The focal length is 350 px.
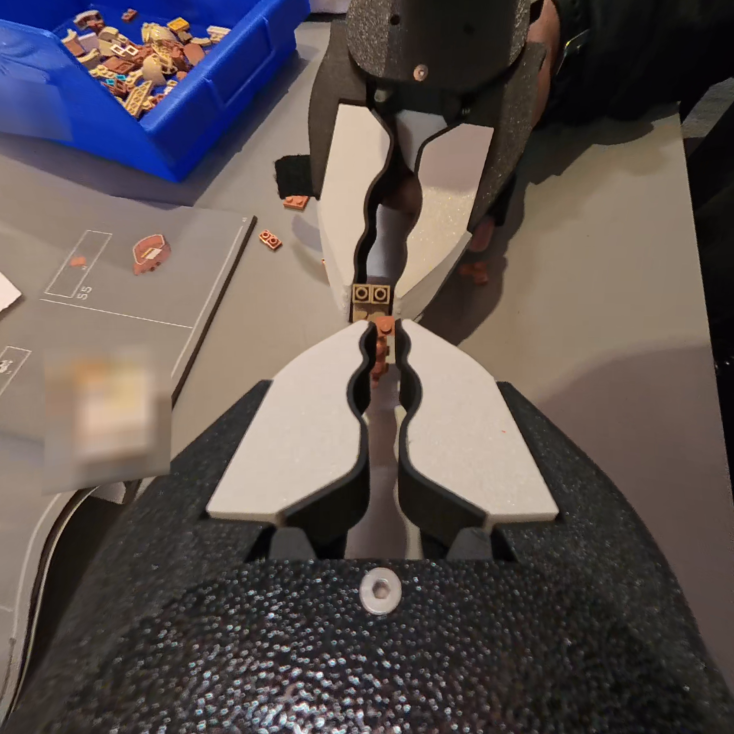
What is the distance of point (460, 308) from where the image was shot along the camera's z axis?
212mm

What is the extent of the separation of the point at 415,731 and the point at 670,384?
21.6 cm

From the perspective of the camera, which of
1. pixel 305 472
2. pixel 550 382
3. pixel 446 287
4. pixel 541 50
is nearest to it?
pixel 305 472

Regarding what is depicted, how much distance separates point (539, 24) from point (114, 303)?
297 millimetres

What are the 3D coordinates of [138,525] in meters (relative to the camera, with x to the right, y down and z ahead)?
(-0.039, 0.027, 0.064)

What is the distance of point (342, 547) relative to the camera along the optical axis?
17.5 centimetres

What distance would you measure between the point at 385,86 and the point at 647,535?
172 millimetres

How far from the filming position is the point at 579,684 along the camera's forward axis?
0.135ft

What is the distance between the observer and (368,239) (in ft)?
0.51

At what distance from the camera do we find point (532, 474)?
0.227ft

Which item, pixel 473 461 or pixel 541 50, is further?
pixel 541 50

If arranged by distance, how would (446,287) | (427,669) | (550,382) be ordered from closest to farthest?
1. (427,669)
2. (550,382)
3. (446,287)

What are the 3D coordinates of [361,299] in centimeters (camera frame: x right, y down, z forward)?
(-0.2, -3.0, 15.0)

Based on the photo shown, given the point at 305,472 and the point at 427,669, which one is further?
the point at 305,472

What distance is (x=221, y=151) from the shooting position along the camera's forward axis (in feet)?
0.93

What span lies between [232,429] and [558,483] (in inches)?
2.75

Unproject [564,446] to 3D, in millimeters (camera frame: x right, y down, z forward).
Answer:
(43, 17, 74)

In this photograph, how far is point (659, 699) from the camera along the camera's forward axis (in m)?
0.04

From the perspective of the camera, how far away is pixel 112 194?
0.915 ft

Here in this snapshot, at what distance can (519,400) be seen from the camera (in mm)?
87

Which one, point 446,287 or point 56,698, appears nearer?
point 56,698

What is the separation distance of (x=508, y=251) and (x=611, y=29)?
0.452 feet

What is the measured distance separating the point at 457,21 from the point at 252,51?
0.695ft
